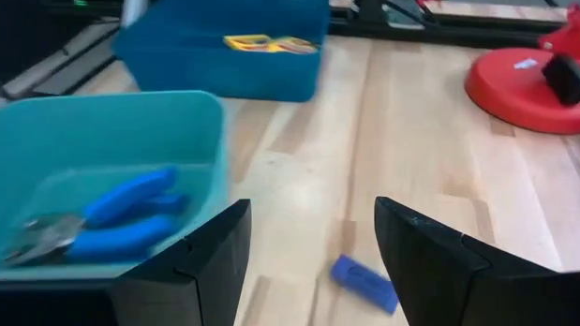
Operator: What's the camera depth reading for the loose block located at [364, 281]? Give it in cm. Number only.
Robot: 21.9
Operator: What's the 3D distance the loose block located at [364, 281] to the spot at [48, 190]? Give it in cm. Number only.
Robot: 29.6
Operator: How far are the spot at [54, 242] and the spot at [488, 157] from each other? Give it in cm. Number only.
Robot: 38.4
